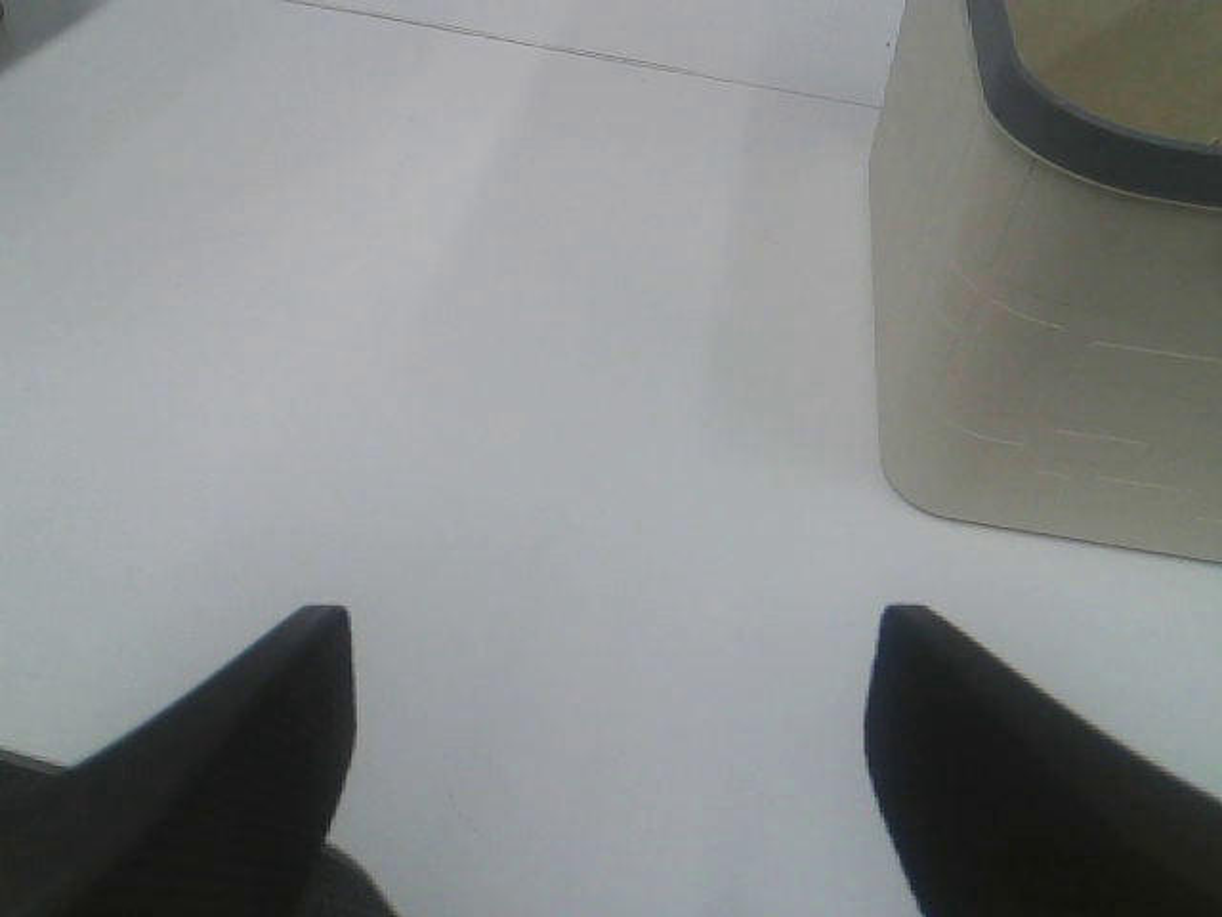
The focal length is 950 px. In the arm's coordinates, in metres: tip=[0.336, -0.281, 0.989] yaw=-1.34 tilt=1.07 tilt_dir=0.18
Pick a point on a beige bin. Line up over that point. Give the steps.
Beige bin: at (1041, 365)
Going straight down, the gripper lands: below the image
Error right in the image ≈ 0.175 m
Error up in the image ≈ 0.189 m
Image right, in the arm's axes = (cos(yaw), sin(yaw)) = (cos(-1.34), sin(-1.34)) = (0.229, -0.973)
Image up, in the arm's axes = (-sin(yaw), cos(yaw)) = (0.973, 0.229)
Move = error right × image right + error up × image up = 0.175 × (0.229, -0.973) + 0.189 × (0.973, 0.229) = (0.224, -0.127) m
Target = tip + move = (0.336, -0.281) + (0.224, -0.127) = (0.560, -0.408) m
Length of the move = √(0.224² + (-0.127)²) = 0.257 m
Lined up before the move (within 0.02 m)? 0.257 ≥ 0.02, so no
